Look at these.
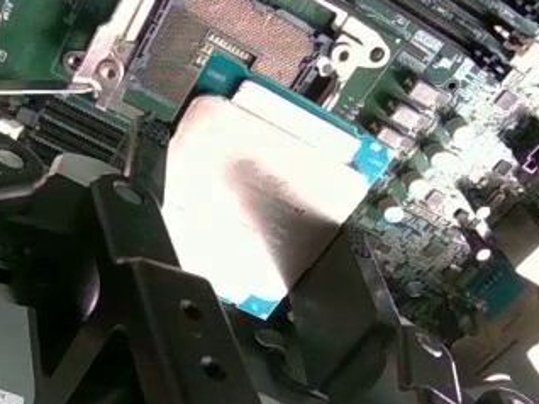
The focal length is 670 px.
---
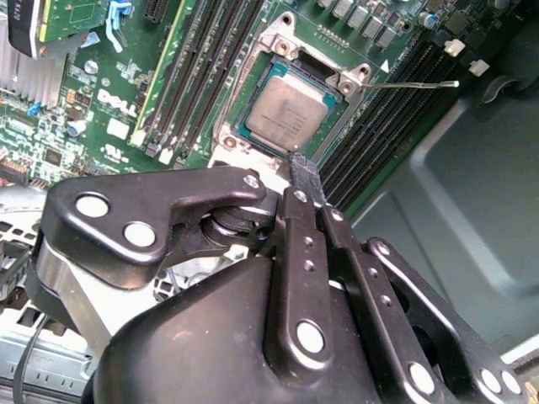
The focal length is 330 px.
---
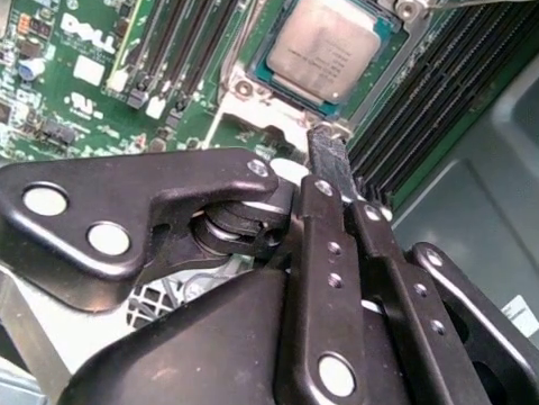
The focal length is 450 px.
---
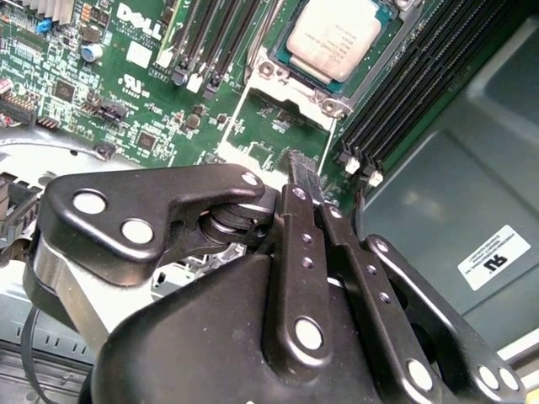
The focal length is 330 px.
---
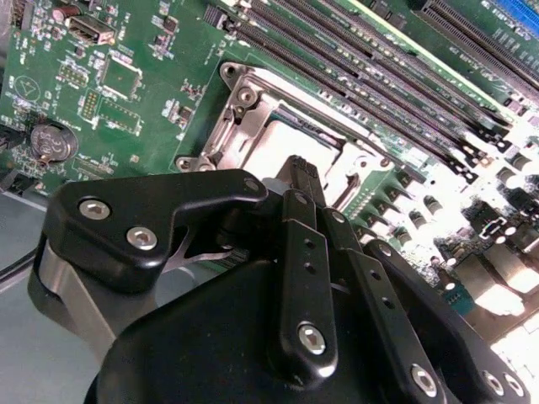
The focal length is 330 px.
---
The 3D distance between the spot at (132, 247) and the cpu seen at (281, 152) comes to 11.1 cm.
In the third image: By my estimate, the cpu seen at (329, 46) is 20.0 cm from the camera.
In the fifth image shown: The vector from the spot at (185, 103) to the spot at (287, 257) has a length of 11.4 cm.
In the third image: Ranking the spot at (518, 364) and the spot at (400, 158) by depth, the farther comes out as the spot at (400, 158).
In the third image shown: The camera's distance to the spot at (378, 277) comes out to 10.0 cm.
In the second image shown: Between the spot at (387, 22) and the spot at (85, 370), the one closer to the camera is the spot at (387, 22).
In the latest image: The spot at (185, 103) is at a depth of 16.6 cm.
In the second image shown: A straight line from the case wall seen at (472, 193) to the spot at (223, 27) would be 16.5 cm long.
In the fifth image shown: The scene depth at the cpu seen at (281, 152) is 17.0 cm.
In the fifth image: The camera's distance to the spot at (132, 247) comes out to 7.0 cm.
